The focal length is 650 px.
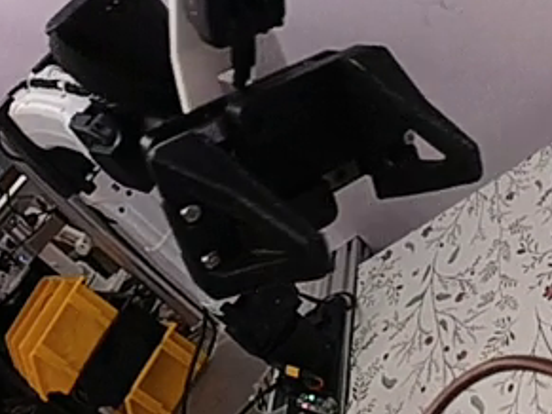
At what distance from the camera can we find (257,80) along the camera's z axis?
27.3 centimetres

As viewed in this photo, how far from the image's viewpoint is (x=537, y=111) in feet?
2.52

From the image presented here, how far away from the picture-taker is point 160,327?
0.96 m

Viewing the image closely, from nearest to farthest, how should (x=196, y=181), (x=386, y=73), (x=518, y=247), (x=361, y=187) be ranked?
(x=196, y=181) < (x=386, y=73) < (x=518, y=247) < (x=361, y=187)

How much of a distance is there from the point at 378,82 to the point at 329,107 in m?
0.03

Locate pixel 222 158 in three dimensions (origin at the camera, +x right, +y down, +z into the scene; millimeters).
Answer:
(-20, -18, 242)

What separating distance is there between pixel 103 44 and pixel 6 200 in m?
0.86

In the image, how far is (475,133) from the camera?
2.630 ft

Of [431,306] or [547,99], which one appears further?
[547,99]

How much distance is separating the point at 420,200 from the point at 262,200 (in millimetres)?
662

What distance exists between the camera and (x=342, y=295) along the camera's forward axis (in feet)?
2.71

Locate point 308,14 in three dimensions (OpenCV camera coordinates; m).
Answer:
(0.036, -0.231, 0.755)

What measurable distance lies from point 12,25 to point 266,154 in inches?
27.51

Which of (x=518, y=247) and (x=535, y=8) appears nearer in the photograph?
(x=518, y=247)

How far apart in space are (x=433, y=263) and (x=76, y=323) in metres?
0.50

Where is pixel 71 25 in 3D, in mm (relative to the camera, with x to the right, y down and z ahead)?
(-105, -88, 306)

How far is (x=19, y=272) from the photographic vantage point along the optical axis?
140.53 inches

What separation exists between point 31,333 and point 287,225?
84.2 cm

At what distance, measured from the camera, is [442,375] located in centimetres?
59.1

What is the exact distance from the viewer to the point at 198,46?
0.859 feet

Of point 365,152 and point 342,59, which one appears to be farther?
point 365,152

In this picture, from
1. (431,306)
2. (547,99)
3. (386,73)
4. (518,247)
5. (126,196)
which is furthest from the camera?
(126,196)

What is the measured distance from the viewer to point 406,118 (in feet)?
0.86
